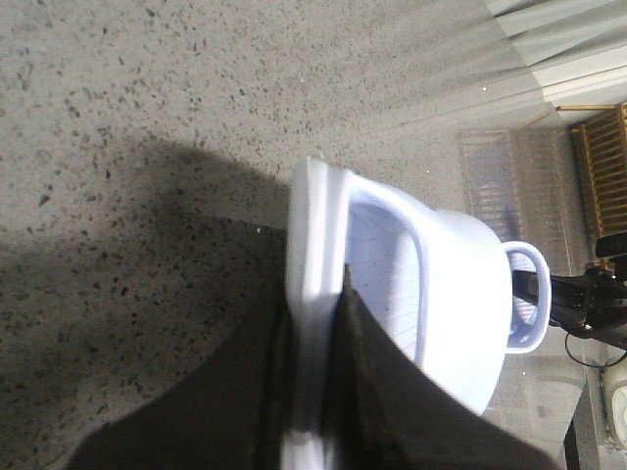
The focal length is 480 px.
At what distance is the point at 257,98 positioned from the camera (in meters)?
0.222

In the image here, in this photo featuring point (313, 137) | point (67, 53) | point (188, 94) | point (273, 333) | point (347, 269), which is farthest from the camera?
point (313, 137)

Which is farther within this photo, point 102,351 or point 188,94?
point 188,94

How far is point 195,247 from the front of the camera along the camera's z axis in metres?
0.177

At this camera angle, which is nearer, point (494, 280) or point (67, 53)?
point (67, 53)

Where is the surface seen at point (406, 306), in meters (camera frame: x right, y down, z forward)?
(0.036, 0.036, 0.187)

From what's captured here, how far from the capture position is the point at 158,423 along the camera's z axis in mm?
60

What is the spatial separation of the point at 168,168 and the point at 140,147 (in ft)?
0.042

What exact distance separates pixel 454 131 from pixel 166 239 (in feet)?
1.239

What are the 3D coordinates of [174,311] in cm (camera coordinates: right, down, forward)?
(-4.8, 3.4, 16.6)

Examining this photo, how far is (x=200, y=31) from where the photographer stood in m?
0.197

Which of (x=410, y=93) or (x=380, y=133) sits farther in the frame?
(x=410, y=93)

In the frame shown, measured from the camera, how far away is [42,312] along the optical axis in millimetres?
130

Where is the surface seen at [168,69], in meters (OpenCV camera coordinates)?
(-0.054, -0.054, 0.180)

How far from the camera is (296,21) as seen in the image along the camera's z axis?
0.261m

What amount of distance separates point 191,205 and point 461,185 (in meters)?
0.353

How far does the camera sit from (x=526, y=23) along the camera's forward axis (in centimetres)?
77.7

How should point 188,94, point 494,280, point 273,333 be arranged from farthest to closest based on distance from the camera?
point 494,280 > point 188,94 > point 273,333

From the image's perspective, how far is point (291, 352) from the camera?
0.363 ft

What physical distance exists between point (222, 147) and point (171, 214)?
0.041m

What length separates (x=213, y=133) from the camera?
0.638ft

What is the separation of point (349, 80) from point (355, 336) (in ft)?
0.778

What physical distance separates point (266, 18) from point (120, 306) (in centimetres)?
15.8
